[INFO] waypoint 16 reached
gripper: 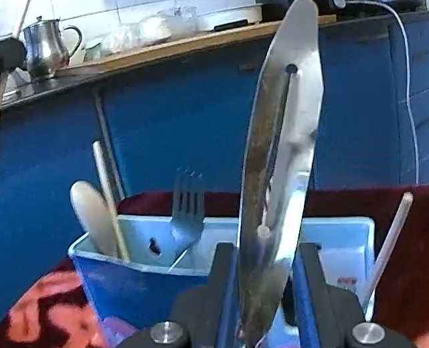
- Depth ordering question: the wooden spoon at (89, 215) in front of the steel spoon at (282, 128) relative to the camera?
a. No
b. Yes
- a. No
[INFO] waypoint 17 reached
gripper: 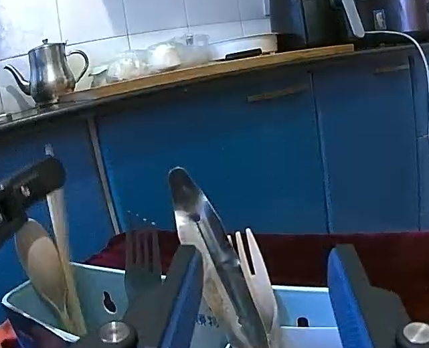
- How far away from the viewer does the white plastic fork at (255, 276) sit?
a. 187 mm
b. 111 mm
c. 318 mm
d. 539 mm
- a. 187 mm
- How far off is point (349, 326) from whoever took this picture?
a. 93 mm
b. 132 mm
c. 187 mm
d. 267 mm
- a. 93 mm
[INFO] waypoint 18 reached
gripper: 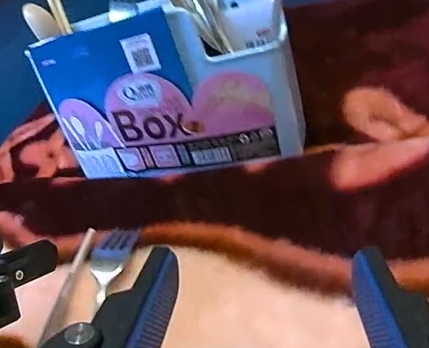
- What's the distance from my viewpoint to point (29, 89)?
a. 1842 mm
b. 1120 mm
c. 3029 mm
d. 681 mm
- d. 681 mm
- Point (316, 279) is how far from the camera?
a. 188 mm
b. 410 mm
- a. 188 mm
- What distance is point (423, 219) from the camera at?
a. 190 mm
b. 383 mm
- a. 190 mm
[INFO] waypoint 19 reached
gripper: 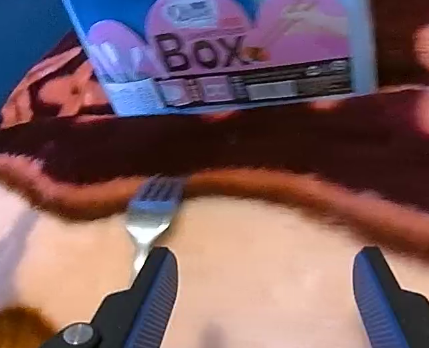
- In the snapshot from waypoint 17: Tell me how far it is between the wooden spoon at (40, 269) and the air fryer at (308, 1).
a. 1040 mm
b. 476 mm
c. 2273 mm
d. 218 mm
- a. 1040 mm
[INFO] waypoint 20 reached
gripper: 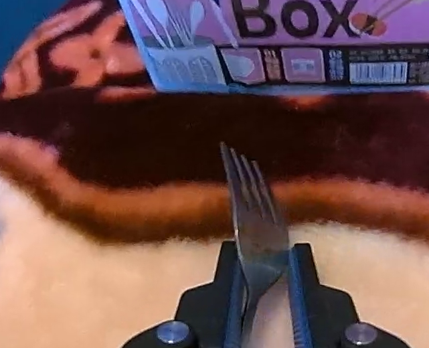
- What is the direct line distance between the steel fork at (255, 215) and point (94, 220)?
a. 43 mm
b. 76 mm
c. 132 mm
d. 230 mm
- b. 76 mm
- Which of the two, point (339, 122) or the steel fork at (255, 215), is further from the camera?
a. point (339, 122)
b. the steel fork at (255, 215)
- a. point (339, 122)
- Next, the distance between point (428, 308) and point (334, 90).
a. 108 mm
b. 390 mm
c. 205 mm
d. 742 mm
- a. 108 mm
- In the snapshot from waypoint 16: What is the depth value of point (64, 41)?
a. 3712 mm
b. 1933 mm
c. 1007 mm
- c. 1007 mm
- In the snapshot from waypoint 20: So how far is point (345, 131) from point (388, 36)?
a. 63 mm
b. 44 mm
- b. 44 mm
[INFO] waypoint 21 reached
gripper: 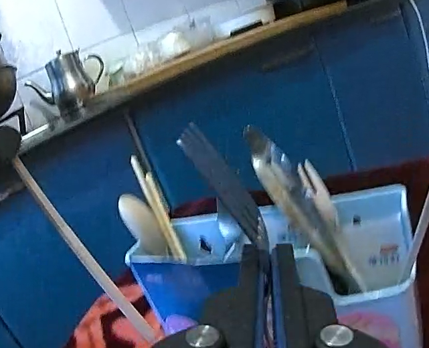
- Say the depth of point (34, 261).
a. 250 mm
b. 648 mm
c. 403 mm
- b. 648 mm
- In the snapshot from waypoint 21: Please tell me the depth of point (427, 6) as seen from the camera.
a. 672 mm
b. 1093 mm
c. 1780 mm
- b. 1093 mm
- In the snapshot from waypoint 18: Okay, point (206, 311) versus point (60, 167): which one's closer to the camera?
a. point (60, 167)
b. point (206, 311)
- b. point (206, 311)
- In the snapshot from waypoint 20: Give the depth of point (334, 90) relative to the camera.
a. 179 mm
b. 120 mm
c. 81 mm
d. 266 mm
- a. 179 mm
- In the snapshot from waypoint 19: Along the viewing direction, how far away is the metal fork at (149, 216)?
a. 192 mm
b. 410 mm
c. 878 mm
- a. 192 mm
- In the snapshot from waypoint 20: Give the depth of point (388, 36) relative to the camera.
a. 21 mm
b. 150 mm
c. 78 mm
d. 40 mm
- b. 150 mm
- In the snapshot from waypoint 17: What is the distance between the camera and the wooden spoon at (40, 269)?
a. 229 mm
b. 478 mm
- a. 229 mm
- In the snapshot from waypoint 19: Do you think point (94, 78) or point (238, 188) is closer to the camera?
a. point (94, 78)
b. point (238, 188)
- b. point (238, 188)
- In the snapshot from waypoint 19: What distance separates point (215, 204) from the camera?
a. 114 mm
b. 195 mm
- b. 195 mm
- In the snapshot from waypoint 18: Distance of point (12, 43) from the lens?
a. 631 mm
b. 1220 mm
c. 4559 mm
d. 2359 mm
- a. 631 mm
